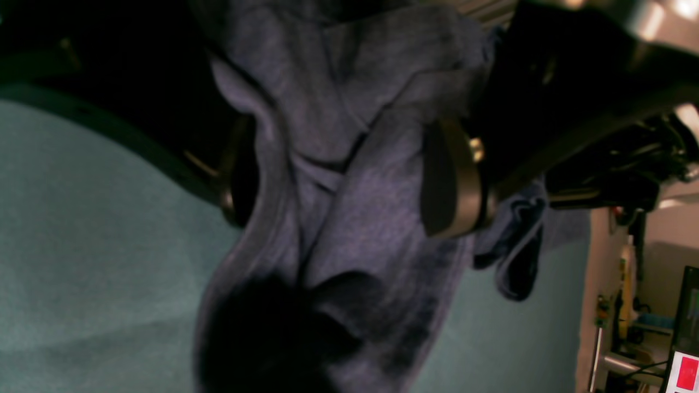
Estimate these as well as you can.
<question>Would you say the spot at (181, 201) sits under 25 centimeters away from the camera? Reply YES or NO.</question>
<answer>YES.</answer>
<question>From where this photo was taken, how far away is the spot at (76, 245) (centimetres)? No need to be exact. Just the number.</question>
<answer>9</answer>
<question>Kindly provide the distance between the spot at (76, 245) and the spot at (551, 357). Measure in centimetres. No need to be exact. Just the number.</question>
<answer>63</answer>
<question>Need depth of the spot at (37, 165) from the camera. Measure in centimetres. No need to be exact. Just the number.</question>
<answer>8</answer>
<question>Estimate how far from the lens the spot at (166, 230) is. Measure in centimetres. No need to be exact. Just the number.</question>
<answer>11</answer>
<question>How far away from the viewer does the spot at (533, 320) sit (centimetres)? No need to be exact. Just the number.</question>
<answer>41</answer>
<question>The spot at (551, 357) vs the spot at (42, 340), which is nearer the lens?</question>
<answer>spot at (42, 340)</answer>
